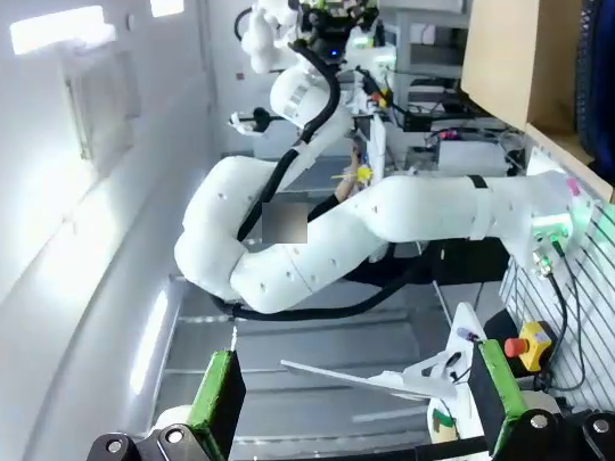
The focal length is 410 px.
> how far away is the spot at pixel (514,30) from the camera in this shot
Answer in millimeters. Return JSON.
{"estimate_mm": 378}
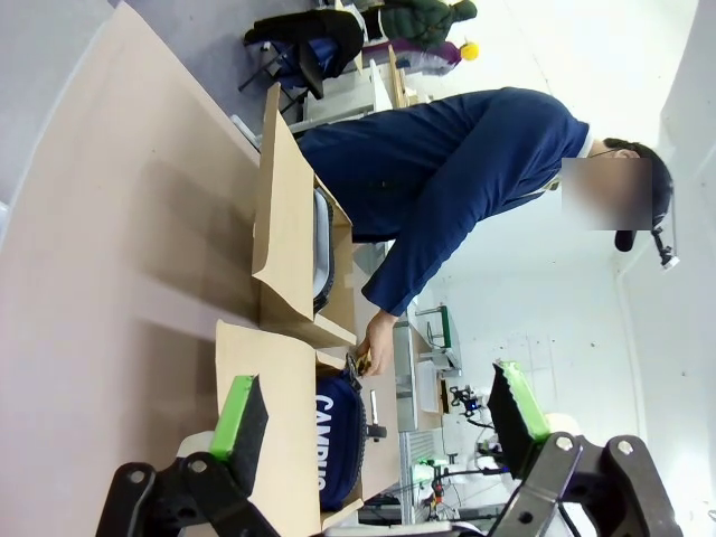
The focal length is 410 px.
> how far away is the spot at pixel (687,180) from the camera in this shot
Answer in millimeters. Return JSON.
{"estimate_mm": 2180}
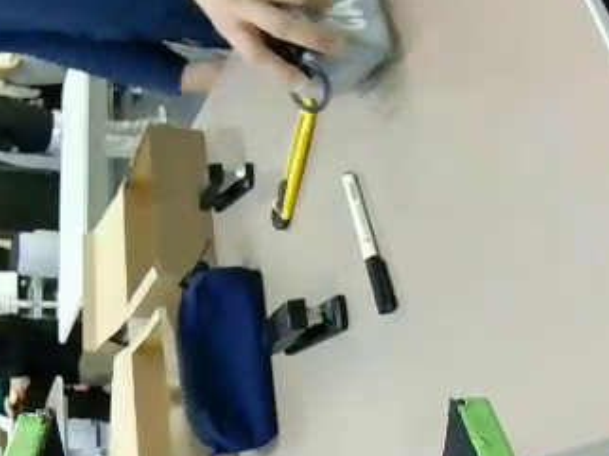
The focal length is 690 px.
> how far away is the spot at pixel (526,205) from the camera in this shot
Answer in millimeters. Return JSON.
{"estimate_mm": 422}
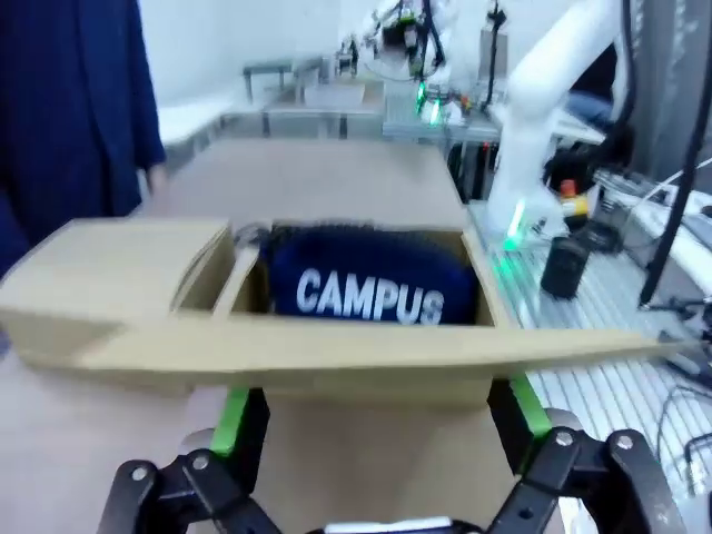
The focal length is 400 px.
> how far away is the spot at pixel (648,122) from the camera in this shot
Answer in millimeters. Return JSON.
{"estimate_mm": 2597}
